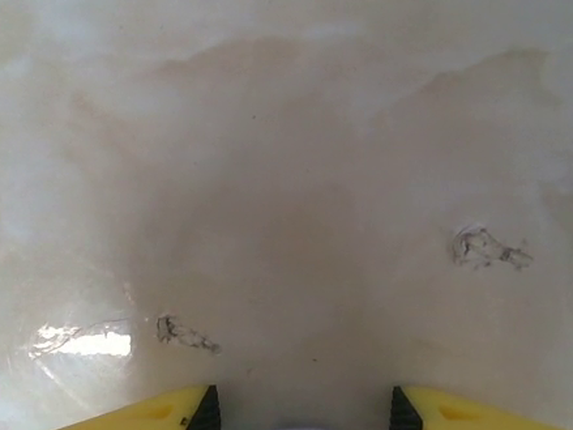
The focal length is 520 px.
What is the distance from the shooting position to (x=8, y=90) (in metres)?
0.081

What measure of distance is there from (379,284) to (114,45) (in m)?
0.056

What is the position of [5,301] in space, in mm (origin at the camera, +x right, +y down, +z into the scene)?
(-49, 15, 91)

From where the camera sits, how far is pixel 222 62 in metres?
0.078

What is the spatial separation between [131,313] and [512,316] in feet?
0.215

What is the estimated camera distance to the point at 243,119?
80mm

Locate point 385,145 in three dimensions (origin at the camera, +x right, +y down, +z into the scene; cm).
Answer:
(1.5, -1.1, 8.0)

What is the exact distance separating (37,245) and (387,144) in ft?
0.198

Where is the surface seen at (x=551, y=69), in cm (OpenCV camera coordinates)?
(4.0, -2.2, 7.5)

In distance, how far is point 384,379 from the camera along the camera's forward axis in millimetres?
90

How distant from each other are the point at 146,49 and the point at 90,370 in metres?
0.057

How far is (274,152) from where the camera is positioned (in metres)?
0.081

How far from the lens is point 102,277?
0.290ft

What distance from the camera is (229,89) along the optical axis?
0.079 metres

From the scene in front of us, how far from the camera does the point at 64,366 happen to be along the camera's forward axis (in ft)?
0.306

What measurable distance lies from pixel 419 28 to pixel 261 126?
28 mm

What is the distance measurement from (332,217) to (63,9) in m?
0.052

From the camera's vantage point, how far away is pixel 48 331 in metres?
0.092
